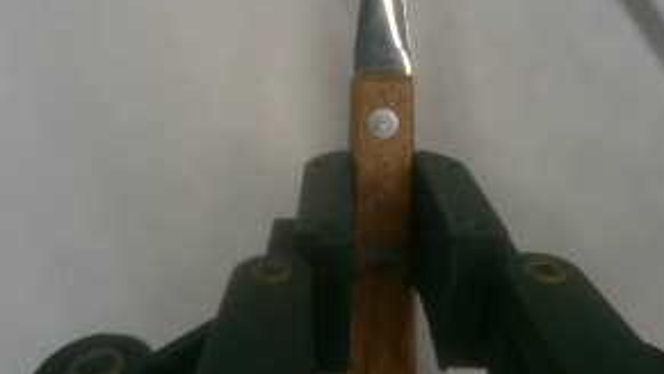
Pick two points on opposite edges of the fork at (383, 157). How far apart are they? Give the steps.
Actual span ≈ 1.0 cm
Opposite edges: (352, 157), (411, 157)
Span in pixels = 411 - 352 = 59 px
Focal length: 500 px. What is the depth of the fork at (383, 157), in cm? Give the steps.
Distance = focal length * actual span / span in pixels = 500 * 1.0 / 59 = 8.5 cm
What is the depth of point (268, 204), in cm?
13.2
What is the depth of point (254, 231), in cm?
13.1
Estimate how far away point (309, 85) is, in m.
0.14
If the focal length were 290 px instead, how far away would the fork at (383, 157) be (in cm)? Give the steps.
Distance = focal length * actual span / span in pixels = 290 * 1.0 / 59 = 4.9 cm
